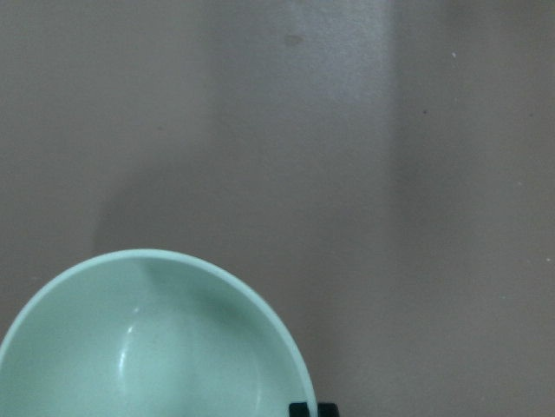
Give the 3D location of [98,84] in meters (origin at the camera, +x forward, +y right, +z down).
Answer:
(0.285, -0.128, -0.087)

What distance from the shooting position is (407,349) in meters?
0.259

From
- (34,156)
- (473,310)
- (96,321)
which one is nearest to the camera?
(96,321)

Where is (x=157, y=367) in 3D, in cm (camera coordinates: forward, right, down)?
(21.9, -6.6, 8.8)

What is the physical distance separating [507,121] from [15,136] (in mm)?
342

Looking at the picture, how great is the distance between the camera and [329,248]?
26.6 cm

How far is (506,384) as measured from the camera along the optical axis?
256mm

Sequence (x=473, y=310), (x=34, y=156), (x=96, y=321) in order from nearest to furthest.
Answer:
(x=96, y=321) < (x=473, y=310) < (x=34, y=156)

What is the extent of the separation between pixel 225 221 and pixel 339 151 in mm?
91

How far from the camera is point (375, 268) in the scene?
0.263 metres

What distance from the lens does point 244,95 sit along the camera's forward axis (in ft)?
0.911

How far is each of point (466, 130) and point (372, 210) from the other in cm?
8.2

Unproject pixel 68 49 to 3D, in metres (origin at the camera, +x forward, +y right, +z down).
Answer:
(0.288, -0.152, -0.114)

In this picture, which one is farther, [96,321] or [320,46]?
[320,46]

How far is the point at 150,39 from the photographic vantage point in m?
0.284

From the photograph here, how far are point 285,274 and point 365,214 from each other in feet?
0.219

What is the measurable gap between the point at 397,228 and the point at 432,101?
8.9 centimetres

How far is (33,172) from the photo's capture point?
0.936ft

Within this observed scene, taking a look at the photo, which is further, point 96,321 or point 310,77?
point 310,77

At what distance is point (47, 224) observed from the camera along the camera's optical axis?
0.927 ft

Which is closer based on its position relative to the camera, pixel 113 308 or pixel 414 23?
pixel 113 308

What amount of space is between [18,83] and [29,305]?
0.187m

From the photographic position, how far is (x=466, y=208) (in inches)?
10.38
